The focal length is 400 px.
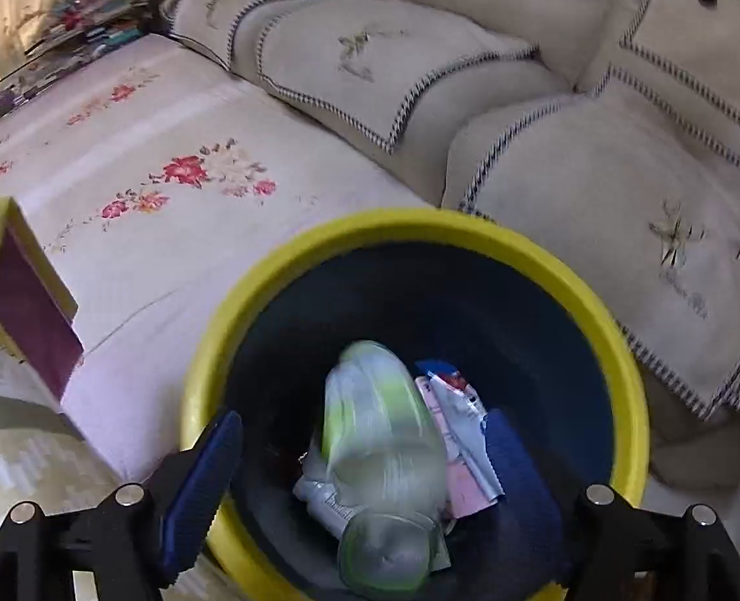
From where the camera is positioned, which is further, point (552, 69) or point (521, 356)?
point (552, 69)

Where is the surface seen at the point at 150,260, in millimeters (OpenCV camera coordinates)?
(-478, -91, 779)

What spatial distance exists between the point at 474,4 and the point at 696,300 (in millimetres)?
1059

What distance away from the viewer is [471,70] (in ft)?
2.42

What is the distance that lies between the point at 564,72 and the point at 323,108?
69.4cm

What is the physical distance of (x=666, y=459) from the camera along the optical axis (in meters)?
0.69

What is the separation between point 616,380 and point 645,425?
31mm

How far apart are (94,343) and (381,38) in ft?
2.99

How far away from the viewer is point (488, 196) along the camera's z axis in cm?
67.5

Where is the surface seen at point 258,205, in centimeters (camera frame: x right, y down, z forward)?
(-25.4, -21.8, 87.6)

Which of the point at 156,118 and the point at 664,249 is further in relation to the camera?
the point at 156,118

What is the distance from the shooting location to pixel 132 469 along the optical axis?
54.9 centimetres

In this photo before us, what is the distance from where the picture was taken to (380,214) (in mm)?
224

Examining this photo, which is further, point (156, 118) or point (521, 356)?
point (156, 118)

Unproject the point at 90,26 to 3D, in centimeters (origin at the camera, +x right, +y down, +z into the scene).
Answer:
(-145.3, -147.1, 134.2)

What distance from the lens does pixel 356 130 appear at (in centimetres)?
87.7

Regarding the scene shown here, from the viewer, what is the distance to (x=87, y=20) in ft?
4.34

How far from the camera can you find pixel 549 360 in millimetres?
231

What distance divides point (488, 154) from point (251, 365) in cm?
61.2

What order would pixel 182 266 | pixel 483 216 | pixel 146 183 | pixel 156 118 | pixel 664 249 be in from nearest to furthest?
pixel 664 249 → pixel 483 216 → pixel 182 266 → pixel 146 183 → pixel 156 118

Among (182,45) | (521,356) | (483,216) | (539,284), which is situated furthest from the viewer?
(182,45)

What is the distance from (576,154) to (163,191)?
3.049 feet

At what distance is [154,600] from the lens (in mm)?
42
